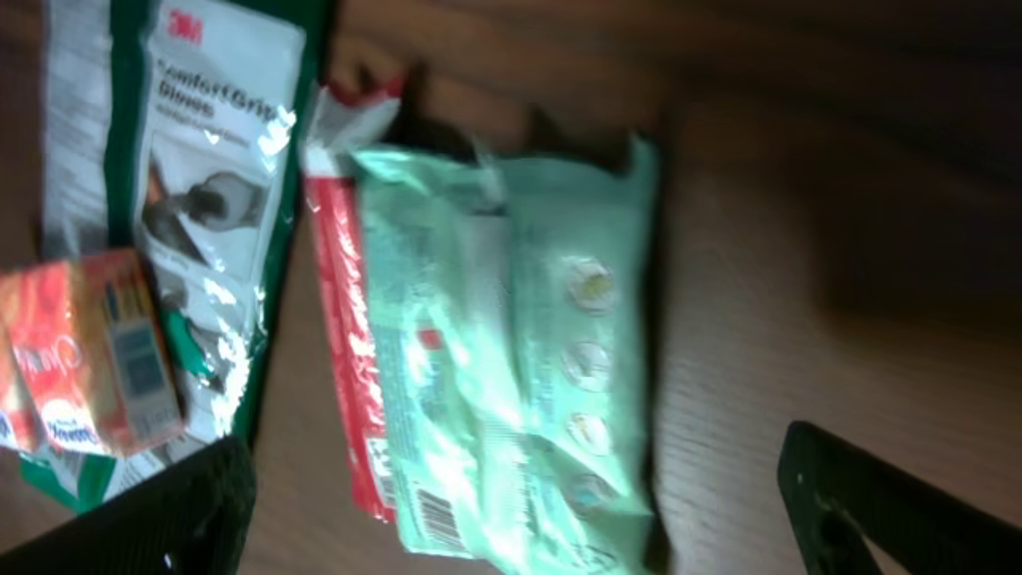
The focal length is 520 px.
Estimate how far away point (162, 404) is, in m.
0.195
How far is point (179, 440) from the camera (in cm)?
20.7
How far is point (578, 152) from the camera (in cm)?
13.4
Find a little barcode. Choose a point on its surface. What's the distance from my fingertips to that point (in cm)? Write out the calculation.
Where the fingertips would meet: at (505, 475), depth ~ 9.5 cm
Little barcode: at (136, 352), depth ~ 18.8 cm
Ahead = object depth - fingertip depth = 18.8 - 9.5 = 9.3 cm
Right of the fingertips ~ -13.5 cm
Down from the fingertips ~ -1.0 cm
Total distance = sqrt(ahead**2 + right**2 + down**2) = sqrt(9.3**2 + (-13.5)**2 + (-1.0)**2) = 16.4 cm
